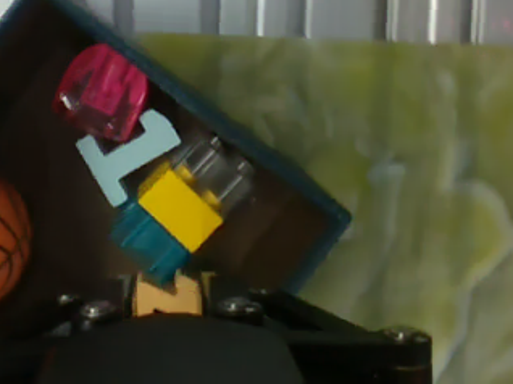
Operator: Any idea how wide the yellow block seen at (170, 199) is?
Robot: 0.7 in.
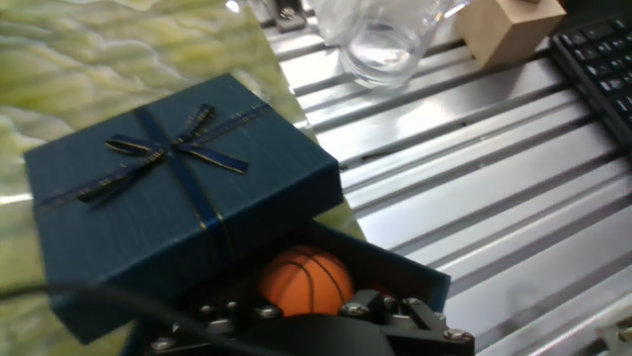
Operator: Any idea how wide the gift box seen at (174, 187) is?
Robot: 5.9 in.
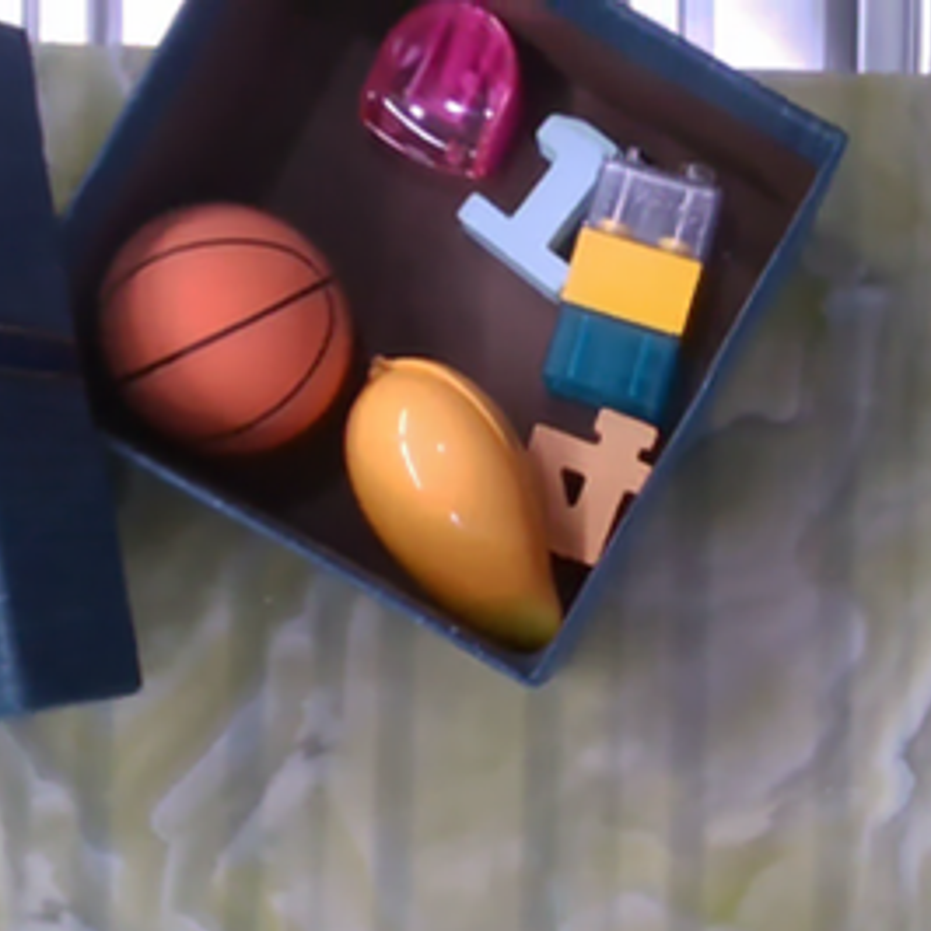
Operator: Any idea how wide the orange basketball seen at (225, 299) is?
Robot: 2.3 in.
